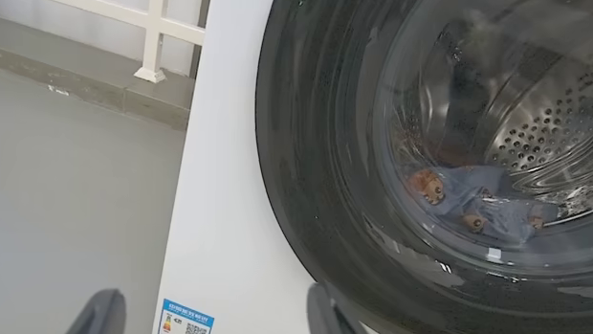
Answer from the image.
### How much more depth does the clothes seen at column 478, row 206 have than point column 261, row 121?
Approx. 11.2 cm.

### Which is farther from the spot the photo was taken from, the washing machine seen at column 230, row 217 or point column 162, row 12?
Point column 162, row 12.

### Point column 482, row 153 is how far from the camera?
Approx. 46.0 cm.

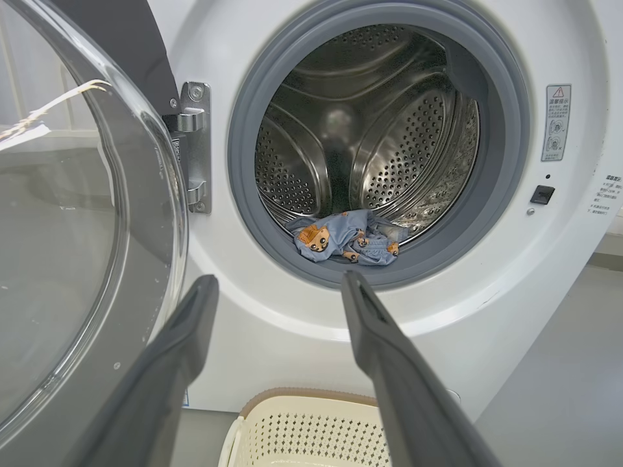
### How much more depth does point column 381, row 177 have than the clothes seen at column 348, row 236?
Approx. 21.4 cm.

### Which is farther from the spot the photo was taken from, point column 361, row 193 or point column 453, row 362?
Point column 361, row 193.

### Point column 463, row 246 is how far from the camera?
Approx. 38.9 cm.

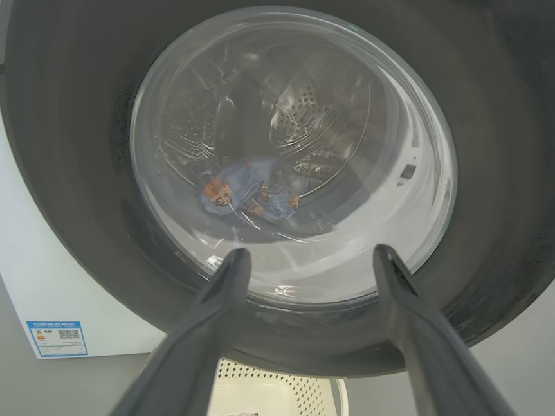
### How much more depth does point column 491, row 342 have than point column 522, row 47?
Approx. 61.8 cm.

### Which is farther from the spot the photo was taken from, point column 525, row 279 or the door seen at column 521, row 170?
Point column 525, row 279.

### Point column 492, row 361 is how far from the camera?
Approx. 71.8 cm.

